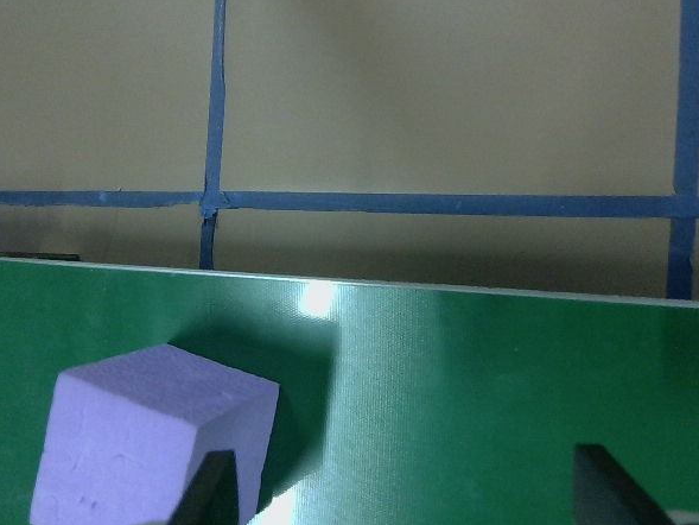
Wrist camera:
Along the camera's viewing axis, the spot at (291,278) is 229mm out.
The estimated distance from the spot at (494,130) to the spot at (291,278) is 126mm.
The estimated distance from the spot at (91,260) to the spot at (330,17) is 209mm.
